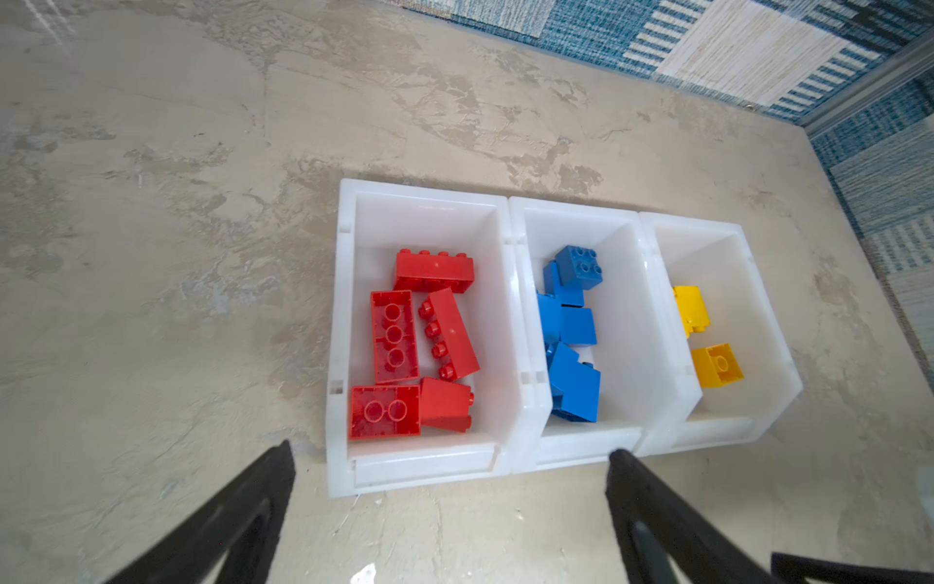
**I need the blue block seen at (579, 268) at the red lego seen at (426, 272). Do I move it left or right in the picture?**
Left

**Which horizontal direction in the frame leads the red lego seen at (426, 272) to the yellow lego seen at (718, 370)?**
Right

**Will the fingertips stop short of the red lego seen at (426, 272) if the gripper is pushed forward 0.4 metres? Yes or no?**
No

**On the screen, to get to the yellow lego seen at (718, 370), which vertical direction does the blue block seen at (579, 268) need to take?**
Down

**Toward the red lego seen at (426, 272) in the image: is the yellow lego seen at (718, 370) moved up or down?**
Up

